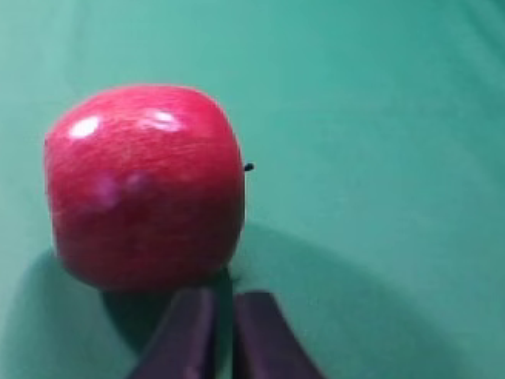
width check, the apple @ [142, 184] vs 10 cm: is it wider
no
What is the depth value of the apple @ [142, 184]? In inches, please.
9.5 in
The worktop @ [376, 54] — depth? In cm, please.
43.0 cm
